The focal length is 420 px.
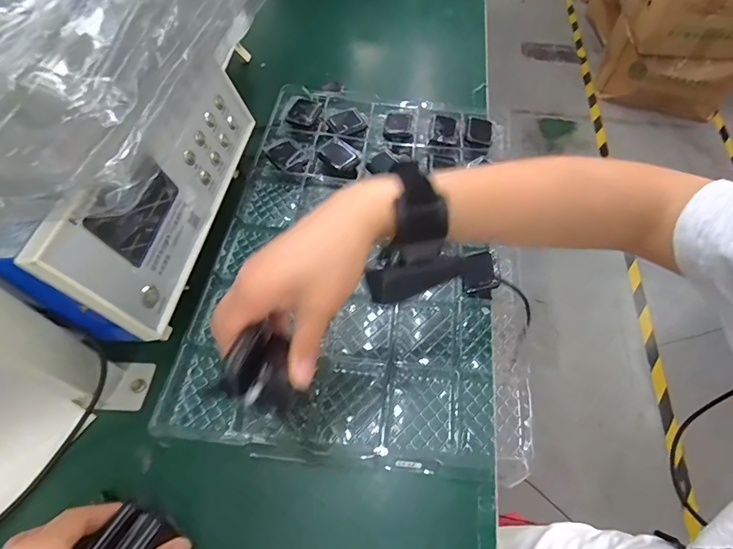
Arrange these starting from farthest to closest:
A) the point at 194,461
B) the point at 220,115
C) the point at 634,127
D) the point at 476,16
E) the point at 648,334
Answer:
the point at 634,127 > the point at 648,334 > the point at 476,16 > the point at 220,115 > the point at 194,461

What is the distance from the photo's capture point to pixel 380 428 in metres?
0.344

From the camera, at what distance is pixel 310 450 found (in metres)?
0.337

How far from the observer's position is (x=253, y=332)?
0.268 meters

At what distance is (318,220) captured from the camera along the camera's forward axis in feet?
0.875

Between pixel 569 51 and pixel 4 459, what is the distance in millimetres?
2433

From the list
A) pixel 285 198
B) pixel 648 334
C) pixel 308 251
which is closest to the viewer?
pixel 308 251

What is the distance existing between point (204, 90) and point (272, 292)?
0.248 metres

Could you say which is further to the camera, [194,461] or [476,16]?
[476,16]

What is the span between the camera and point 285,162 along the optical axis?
489 millimetres

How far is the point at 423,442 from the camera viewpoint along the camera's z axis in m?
0.335

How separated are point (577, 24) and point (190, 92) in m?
2.505

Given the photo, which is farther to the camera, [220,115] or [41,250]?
[220,115]

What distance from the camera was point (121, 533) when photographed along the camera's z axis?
11.40 inches

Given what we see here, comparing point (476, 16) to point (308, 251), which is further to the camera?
point (476, 16)

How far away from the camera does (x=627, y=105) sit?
163.1cm

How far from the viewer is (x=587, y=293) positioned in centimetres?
115.3

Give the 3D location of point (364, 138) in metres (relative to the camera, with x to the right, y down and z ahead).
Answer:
(-0.001, -0.168, 0.524)

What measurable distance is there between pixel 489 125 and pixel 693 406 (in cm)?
103.1

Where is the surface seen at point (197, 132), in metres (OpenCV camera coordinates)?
(-0.149, -0.126, 0.395)

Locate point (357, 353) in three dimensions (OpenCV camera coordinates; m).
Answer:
(-0.007, 0.071, 0.381)

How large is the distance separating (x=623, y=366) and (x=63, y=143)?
4.108 ft

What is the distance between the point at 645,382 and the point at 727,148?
1.073 meters
